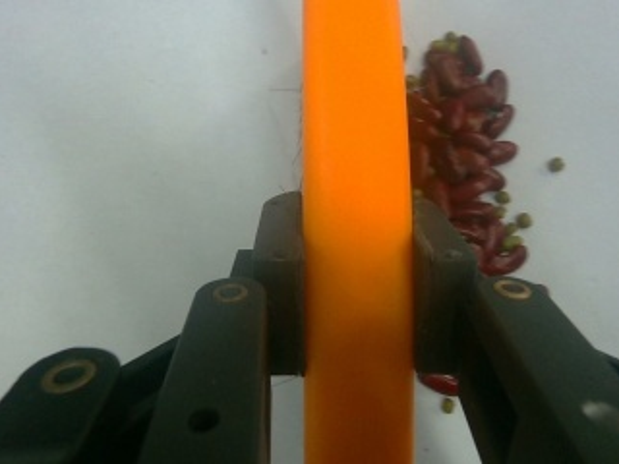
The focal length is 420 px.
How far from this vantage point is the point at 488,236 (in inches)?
5.74

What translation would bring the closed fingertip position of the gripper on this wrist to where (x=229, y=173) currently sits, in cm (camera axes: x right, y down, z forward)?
(-4.0, -2.9, 4.7)

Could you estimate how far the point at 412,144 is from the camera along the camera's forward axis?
0.489 ft

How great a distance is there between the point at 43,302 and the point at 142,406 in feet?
0.403

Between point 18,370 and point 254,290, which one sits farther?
point 18,370

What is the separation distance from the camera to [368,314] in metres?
0.078

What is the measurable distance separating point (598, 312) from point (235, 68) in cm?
15.9

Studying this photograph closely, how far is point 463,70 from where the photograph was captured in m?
0.154

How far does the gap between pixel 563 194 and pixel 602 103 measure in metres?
0.037

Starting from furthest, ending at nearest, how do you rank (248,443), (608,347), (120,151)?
(120,151), (608,347), (248,443)

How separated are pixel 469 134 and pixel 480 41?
0.127 feet

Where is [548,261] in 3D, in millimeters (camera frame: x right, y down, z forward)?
(84, 11, 146)

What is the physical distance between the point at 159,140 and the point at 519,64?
0.138 metres

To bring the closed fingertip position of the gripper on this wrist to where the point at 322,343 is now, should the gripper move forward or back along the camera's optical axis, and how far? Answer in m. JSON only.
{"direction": "back", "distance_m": 0.034}

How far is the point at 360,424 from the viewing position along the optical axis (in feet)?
0.256

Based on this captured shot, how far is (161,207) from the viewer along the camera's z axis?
0.524 ft

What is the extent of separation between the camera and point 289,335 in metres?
0.076

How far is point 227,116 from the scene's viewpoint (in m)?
0.161

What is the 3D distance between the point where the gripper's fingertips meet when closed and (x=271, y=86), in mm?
83

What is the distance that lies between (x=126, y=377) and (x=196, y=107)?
0.123 meters

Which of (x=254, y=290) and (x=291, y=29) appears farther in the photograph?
(x=291, y=29)

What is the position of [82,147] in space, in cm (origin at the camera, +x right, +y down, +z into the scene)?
(-8.9, -3.3, 16.4)

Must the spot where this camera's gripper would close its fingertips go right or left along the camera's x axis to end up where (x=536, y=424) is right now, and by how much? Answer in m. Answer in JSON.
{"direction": "right", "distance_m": 0.017}

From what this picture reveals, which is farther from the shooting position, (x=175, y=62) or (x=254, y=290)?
(x=175, y=62)

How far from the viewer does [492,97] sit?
0.151 meters

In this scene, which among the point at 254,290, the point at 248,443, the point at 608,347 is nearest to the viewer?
the point at 248,443

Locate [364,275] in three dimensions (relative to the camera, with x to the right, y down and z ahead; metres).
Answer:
(0.010, 0.008, 0.078)
